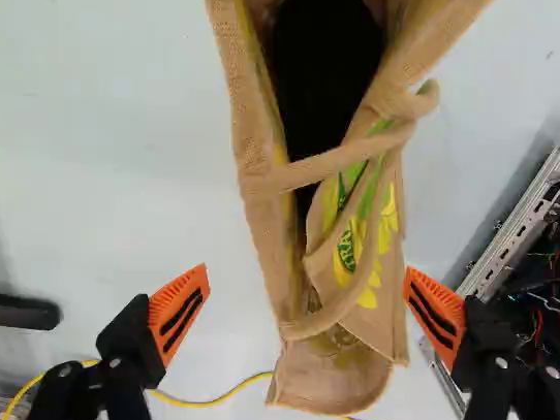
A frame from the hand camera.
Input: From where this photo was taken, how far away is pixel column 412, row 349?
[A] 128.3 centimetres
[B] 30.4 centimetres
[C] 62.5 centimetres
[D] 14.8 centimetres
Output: C
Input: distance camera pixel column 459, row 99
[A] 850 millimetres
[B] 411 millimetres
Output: B
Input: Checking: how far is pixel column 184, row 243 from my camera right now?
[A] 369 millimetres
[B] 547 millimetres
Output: B
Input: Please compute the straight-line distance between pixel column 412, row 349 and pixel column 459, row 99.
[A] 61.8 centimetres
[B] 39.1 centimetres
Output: A
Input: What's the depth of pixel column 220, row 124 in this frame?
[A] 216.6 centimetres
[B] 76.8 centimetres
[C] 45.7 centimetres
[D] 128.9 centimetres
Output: C
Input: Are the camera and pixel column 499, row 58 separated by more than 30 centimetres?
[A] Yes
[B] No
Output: A
